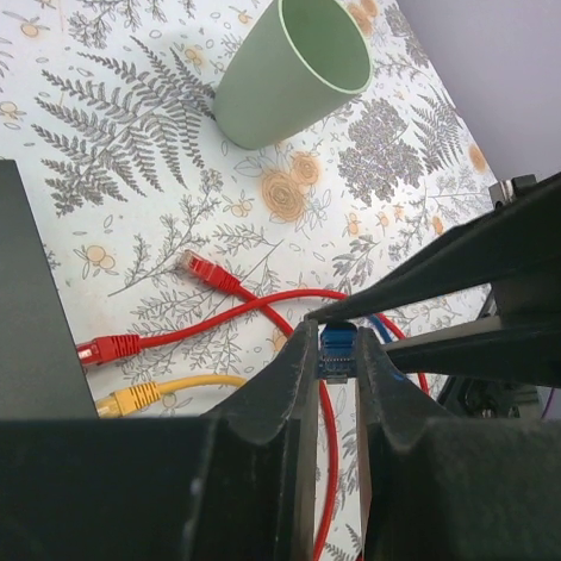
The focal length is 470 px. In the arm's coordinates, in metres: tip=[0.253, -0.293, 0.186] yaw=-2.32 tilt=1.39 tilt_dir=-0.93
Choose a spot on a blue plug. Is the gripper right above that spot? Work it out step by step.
Blue plug: at (337, 350)
Spot straight below the gripper: (155, 396)
Error right in the image ~ 0.007 m
Error up in the image ~ -0.002 m
Image right, in the arm's axes = (cos(yaw), sin(yaw)) = (cos(-2.32), sin(-2.32)) = (-0.681, -0.732)
Image up, in the arm's axes = (-sin(yaw), cos(yaw)) = (0.732, -0.681)
Move = error right * image right + error up * image up = 0.007 * (-0.681, -0.732) + (-0.002) * (0.732, -0.681) = (-0.006, -0.004) m
Goal = tip + move = (0.253, -0.293) + (-0.006, -0.004) = (0.247, -0.297) m
Length of the move = sqrt((-0.006)**2 + (-0.004)**2) = 0.007 m
Lined up (within 0.02 m)? 0.007 < 0.02, so yes
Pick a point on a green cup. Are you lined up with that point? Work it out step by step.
Green cup: at (293, 67)
Spot straight below the gripper: (155, 396)
Error right in the image ~ 0.016 m
Error up in the image ~ 0.181 m
Image right, in the arm's axes = (cos(yaw), sin(yaw)) = (cos(-2.32), sin(-2.32)) = (-0.681, -0.732)
Image up, in the arm's axes = (-sin(yaw), cos(yaw)) = (0.732, -0.681)
Move = error right * image right + error up * image up = 0.016 * (-0.681, -0.732) + 0.181 * (0.732, -0.681) = (0.122, -0.135) m
Goal = tip + move = (0.253, -0.293) + (0.122, -0.135) = (0.375, -0.428) m
Length of the move = sqrt(0.122**2 + (-0.135)**2) = 0.182 m
Lined up (within 0.02 m)? 0.182 >= 0.02, so no
